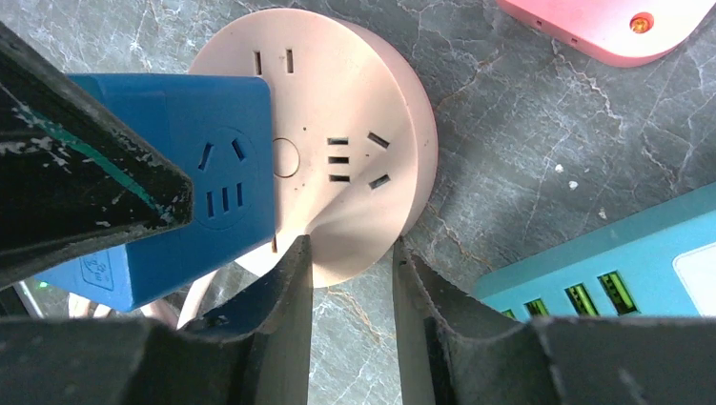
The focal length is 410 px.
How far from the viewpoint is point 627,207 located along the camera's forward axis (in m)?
0.136

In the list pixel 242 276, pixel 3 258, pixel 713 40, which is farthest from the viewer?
pixel 242 276

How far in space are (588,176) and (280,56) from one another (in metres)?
0.113

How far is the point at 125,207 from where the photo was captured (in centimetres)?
9.0

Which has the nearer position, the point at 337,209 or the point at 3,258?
the point at 3,258

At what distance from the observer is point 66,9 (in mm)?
236

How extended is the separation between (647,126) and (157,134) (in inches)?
5.79

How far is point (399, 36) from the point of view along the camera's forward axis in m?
0.161

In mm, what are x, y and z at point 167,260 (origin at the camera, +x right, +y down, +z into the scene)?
(-50, 15, 109)

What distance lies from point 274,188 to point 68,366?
120 millimetres

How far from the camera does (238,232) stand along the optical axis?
13.2 centimetres

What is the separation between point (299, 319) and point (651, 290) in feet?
0.309

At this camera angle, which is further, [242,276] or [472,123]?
[242,276]

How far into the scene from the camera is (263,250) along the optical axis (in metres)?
0.160

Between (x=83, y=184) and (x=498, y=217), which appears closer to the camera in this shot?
(x=83, y=184)

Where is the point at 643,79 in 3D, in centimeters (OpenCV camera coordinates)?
(9.2, -4.0, 13.1)

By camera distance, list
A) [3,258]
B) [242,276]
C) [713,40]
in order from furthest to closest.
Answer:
[242,276]
[713,40]
[3,258]

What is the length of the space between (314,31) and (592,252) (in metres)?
0.108

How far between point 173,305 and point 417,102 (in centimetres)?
17.6

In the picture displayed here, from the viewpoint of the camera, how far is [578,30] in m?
0.123

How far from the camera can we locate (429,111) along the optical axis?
147 millimetres

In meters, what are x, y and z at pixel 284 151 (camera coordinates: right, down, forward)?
(-0.026, -0.018, 0.146)

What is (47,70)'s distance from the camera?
0.226ft
